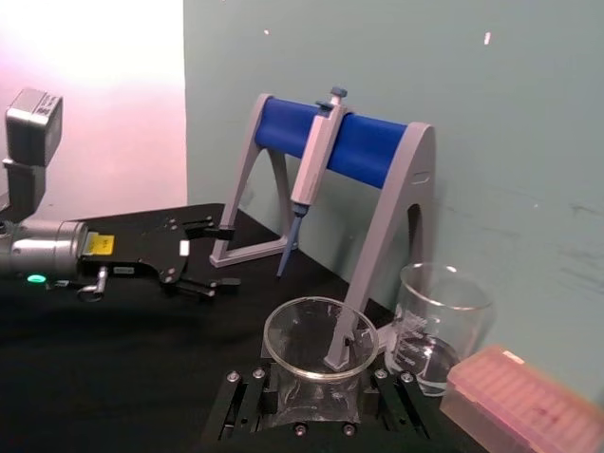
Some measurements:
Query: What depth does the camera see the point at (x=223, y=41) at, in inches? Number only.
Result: 31.8
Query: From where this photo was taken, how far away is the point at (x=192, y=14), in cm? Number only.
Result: 90.9
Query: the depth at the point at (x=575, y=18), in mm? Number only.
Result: 323
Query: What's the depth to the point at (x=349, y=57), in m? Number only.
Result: 0.534
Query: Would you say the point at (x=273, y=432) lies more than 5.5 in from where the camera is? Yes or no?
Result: No
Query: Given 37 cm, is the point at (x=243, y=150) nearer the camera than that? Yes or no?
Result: No
